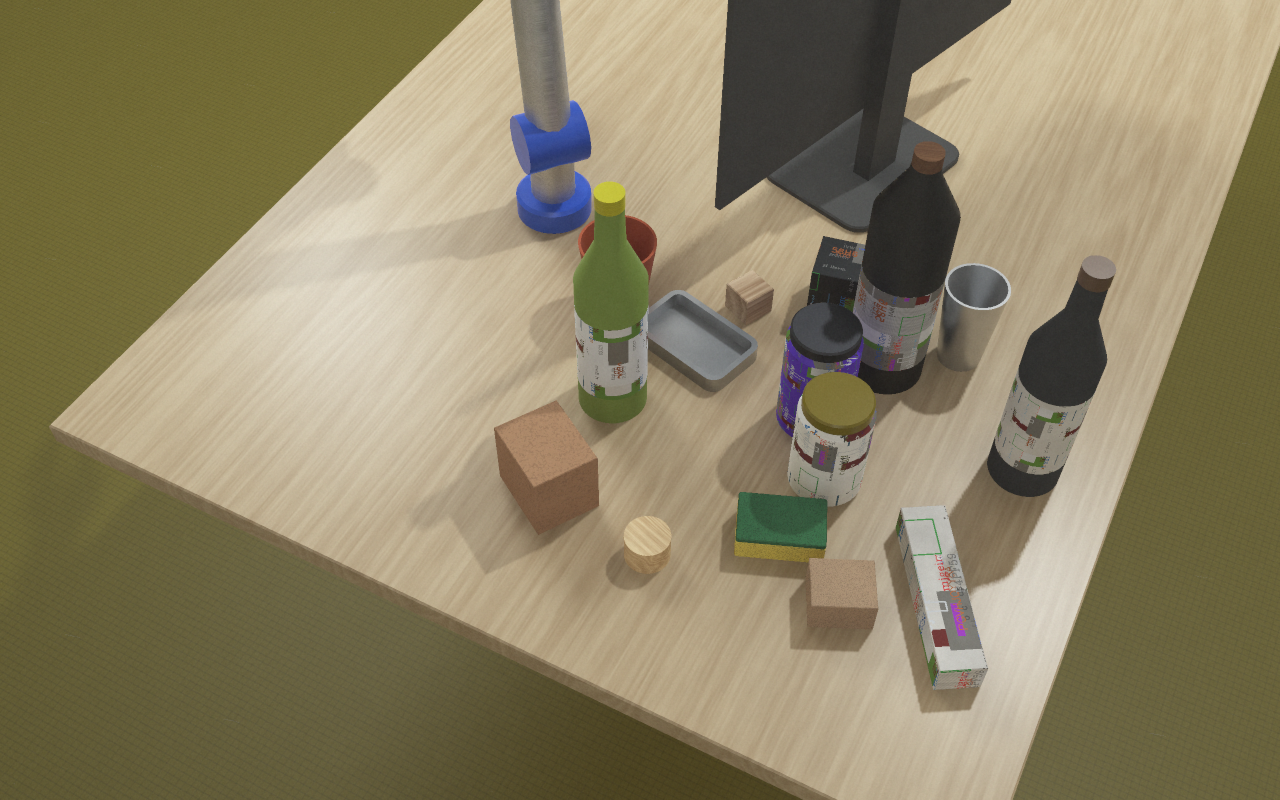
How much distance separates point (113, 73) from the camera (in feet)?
10.01

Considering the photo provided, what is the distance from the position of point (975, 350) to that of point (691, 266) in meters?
0.35

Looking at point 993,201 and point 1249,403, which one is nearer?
point 993,201

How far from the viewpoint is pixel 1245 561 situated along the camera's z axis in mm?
2233

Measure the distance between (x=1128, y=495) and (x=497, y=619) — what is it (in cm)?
140.8

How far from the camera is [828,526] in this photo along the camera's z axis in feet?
4.54

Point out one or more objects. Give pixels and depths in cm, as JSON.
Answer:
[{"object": "cube", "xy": [749, 297], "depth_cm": 153.5}]

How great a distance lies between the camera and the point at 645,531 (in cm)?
133.7

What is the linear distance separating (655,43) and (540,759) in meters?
1.06

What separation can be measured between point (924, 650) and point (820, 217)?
2.005 ft

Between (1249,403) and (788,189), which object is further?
(1249,403)

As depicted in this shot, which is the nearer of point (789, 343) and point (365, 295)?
point (789, 343)

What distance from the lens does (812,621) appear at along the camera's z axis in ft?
4.26

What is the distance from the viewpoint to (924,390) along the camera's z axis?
1.50 meters

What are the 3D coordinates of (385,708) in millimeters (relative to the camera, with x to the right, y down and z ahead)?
(-390, 473, 2055)

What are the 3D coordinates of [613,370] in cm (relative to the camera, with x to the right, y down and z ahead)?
(-2.8, -3.1, 139.9)

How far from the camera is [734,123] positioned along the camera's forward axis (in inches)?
56.77

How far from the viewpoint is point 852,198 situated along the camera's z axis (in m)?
1.69
